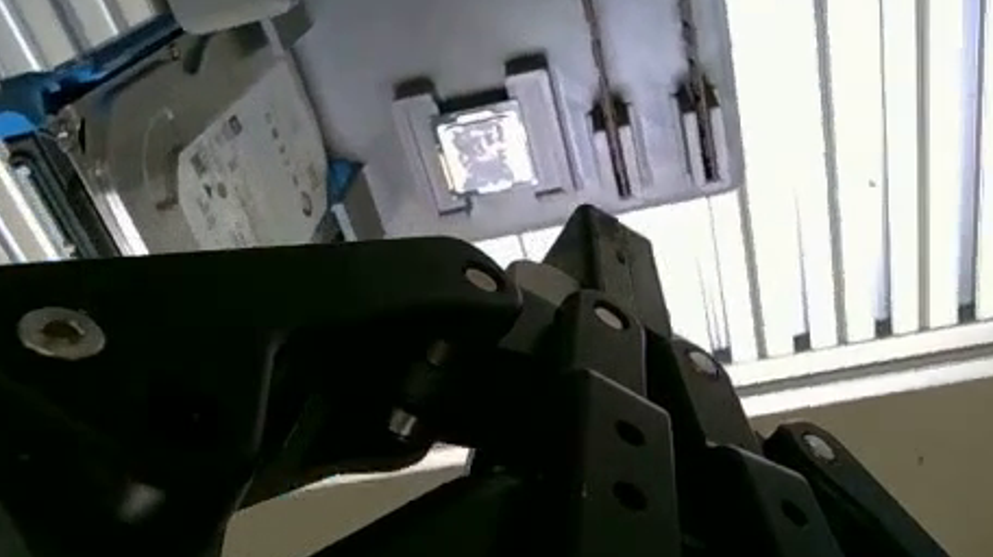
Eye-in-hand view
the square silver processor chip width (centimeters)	3.6
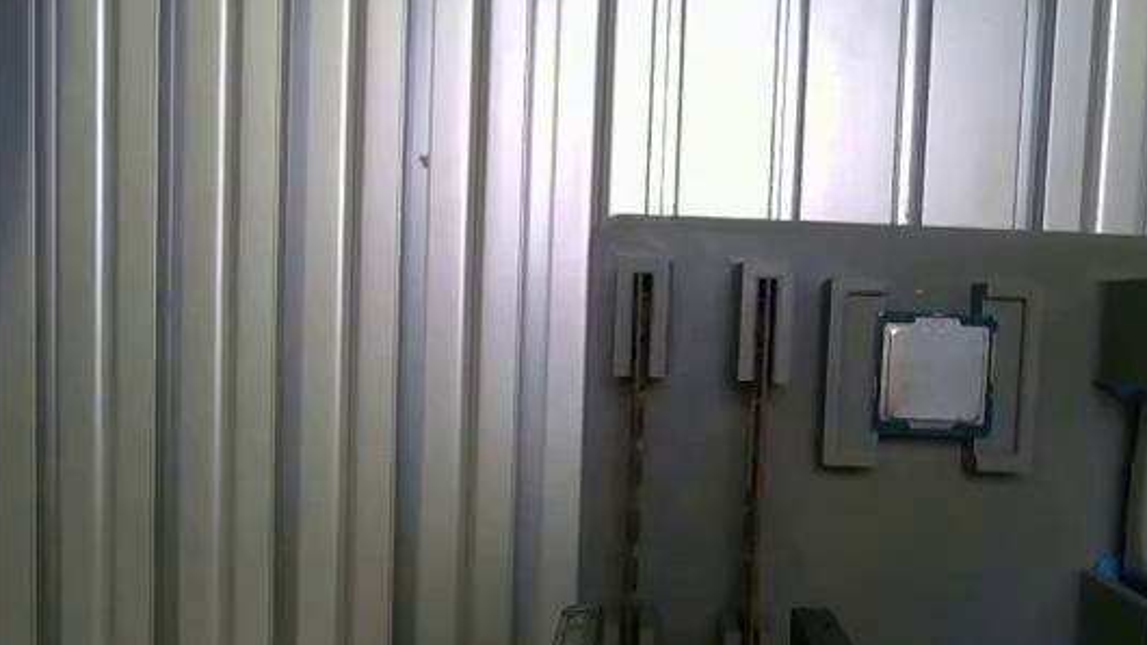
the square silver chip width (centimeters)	3.3
